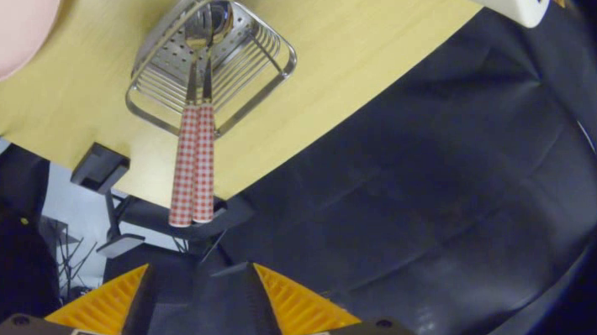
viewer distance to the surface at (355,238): 722 mm
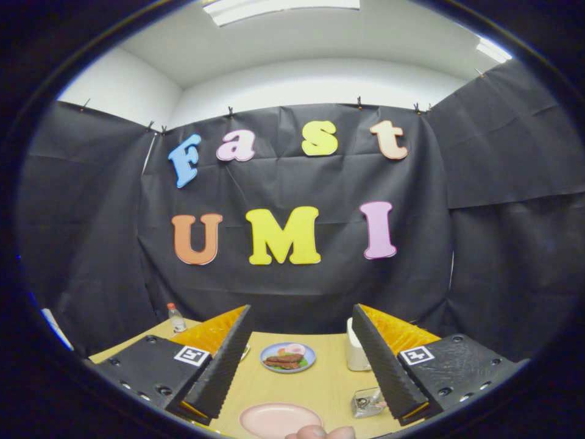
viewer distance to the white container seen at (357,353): 431 mm
